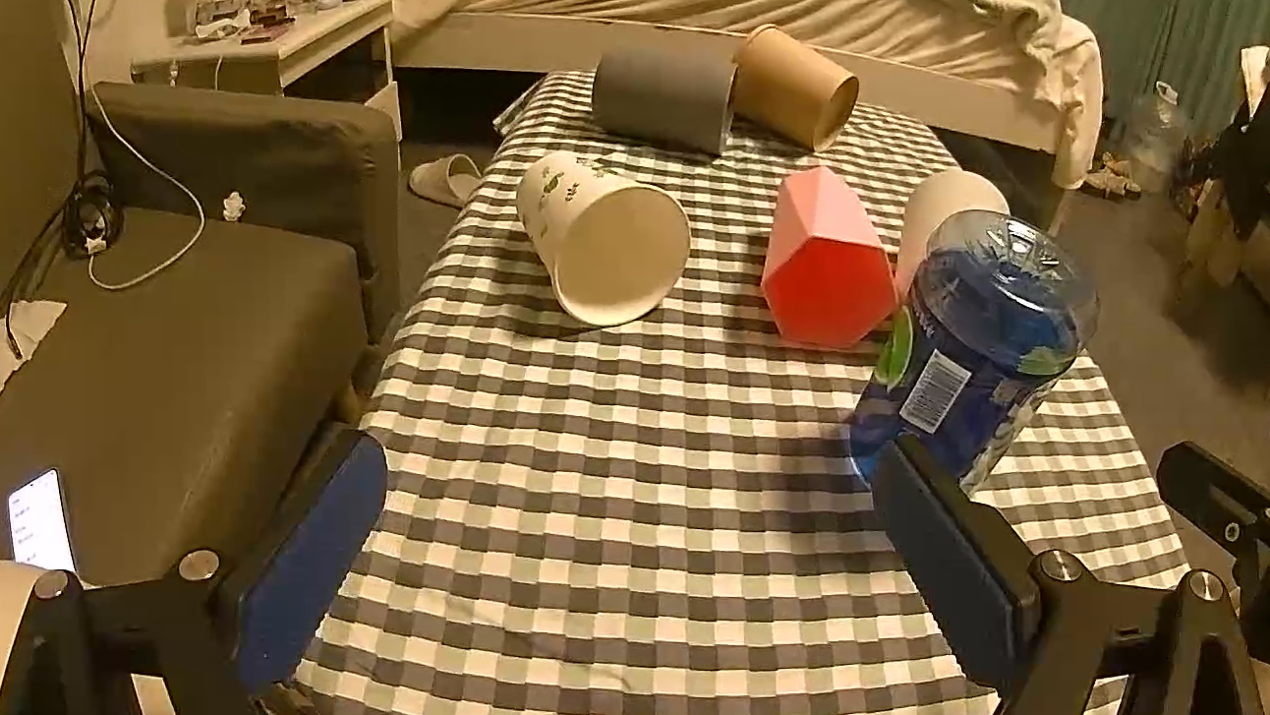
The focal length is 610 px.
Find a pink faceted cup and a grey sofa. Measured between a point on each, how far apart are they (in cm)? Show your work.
Pink faceted cup: pixel (823, 259), depth ≈ 26.9 cm
Grey sofa: pixel (110, 362), depth ≈ 46.3 cm
Difference across the image ≈ 64.8 cm
Depth difference = 46.3 − 26.9 = 19.4 cm
Total distance = √(difference across the image² + depth difference²) = √(64.8² + 19.4²) = 67.6 cm
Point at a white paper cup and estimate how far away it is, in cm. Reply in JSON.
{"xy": [606, 239], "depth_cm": 27.8}
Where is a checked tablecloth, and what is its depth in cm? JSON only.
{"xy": [651, 480], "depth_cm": 22.5}
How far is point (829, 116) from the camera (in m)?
0.487
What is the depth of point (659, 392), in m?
0.263
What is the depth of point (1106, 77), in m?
2.454
